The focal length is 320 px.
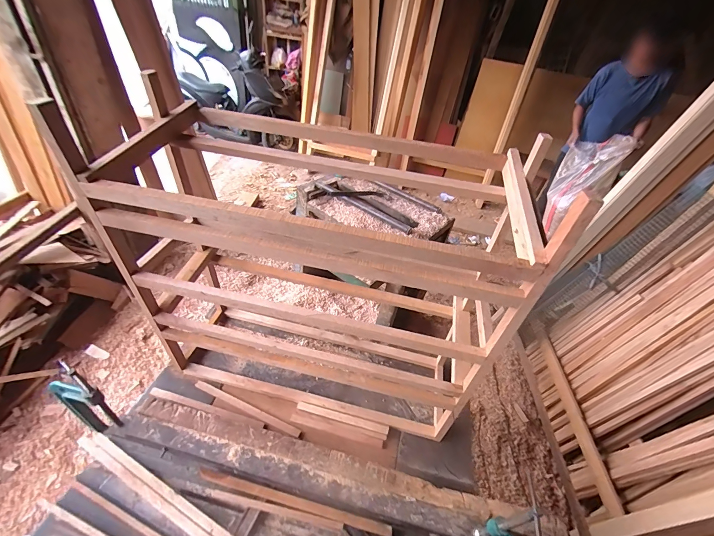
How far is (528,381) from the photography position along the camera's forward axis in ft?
5.303

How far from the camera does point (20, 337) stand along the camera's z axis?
4.652 ft

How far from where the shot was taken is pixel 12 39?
1204mm

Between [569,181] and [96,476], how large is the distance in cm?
292.9

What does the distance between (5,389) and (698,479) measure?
2566mm

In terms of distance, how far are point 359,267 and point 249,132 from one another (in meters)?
0.405

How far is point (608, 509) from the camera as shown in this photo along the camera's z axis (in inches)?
46.31

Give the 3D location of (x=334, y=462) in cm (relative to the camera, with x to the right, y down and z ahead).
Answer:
(-4.6, 39.8, 65.6)

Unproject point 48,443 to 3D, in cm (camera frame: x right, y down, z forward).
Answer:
(-123.9, 70.3, 128.7)

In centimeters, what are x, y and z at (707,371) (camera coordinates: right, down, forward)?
(114.6, 33.9, 104.9)

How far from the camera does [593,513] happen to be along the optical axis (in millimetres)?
1254

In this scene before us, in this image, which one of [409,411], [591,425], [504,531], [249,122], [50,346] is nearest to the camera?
[504,531]

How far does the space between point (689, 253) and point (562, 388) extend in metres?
0.745

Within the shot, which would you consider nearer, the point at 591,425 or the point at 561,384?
the point at 591,425

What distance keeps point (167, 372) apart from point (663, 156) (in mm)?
1906

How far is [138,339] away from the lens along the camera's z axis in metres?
1.677

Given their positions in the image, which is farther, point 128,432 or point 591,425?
point 591,425

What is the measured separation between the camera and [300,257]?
467 millimetres

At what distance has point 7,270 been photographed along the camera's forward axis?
1446 millimetres

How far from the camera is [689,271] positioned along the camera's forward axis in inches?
47.45

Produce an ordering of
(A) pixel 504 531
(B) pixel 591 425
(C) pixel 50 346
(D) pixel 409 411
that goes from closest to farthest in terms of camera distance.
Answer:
(A) pixel 504 531
(D) pixel 409 411
(B) pixel 591 425
(C) pixel 50 346

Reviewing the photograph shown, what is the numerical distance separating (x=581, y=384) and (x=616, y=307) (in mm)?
371

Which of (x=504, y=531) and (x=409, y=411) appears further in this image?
(x=409, y=411)
